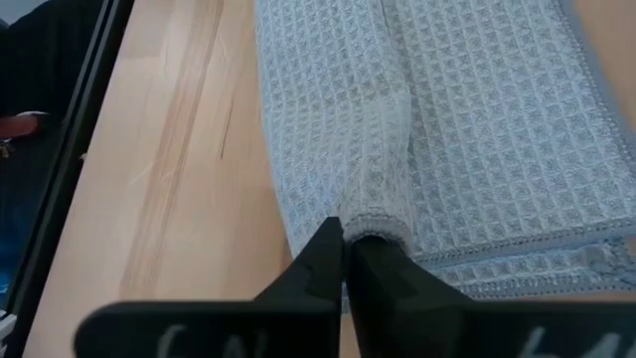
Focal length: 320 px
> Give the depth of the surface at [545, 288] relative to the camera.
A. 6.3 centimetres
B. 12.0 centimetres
B. 12.0 centimetres
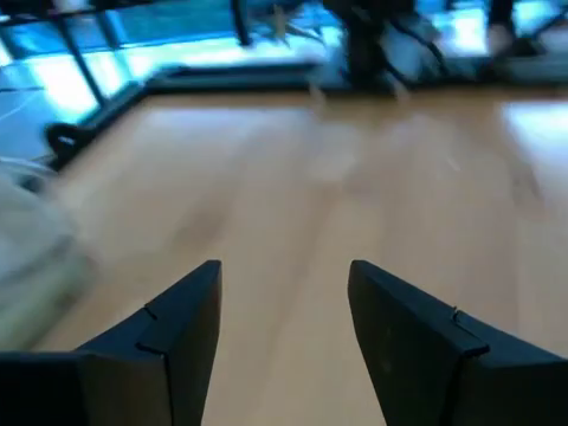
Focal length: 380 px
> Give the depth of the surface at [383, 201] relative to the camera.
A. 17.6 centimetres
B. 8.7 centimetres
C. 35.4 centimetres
C. 35.4 centimetres
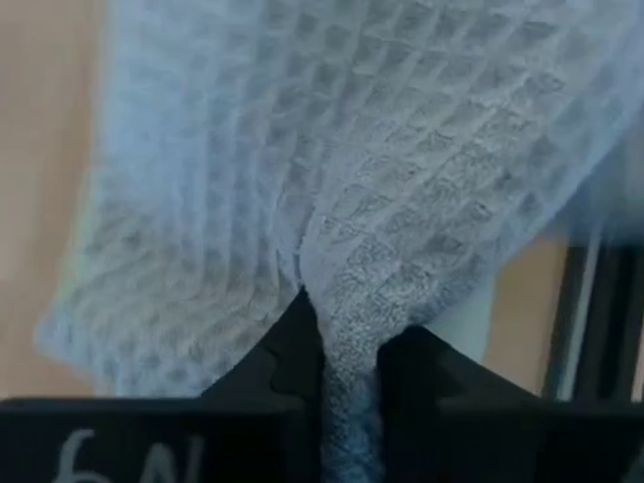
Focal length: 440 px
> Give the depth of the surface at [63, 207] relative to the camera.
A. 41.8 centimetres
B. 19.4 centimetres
B. 19.4 centimetres
